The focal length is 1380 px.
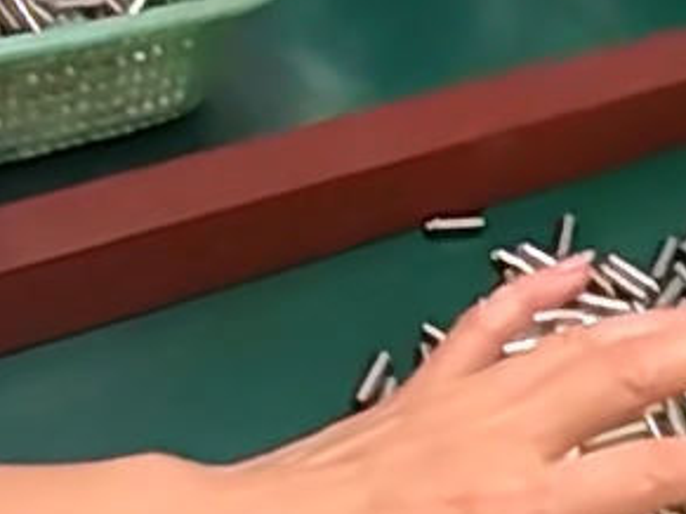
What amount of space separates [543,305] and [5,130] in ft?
0.65

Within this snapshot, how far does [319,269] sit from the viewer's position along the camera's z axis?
1.551 ft

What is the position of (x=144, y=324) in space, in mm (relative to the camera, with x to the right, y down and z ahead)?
(-64, 22, 450)

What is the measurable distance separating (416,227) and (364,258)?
22 millimetres

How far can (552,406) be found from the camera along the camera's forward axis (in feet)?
1.08

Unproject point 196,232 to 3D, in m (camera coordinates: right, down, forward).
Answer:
(-0.046, -0.008, 0.432)

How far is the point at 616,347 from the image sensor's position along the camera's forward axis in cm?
33.8

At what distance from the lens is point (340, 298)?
469mm

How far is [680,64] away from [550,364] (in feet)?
0.67

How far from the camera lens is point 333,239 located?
46.9 centimetres

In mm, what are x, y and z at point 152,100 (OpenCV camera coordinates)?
(-67, -55, 484)

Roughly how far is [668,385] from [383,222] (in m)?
0.16

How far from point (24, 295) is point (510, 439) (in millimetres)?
162

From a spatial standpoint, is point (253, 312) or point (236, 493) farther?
point (253, 312)

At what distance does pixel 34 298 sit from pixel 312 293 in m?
0.10

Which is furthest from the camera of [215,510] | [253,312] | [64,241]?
[253,312]

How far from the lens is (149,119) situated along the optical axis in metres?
0.49

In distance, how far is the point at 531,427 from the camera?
32.8cm

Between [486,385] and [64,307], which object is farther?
[64,307]

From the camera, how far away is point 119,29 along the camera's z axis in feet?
1.42

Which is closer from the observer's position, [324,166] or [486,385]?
[486,385]

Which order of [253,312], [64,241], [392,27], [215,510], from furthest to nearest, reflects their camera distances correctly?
[392,27] → [253,312] → [64,241] → [215,510]

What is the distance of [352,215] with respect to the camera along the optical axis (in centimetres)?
46.4
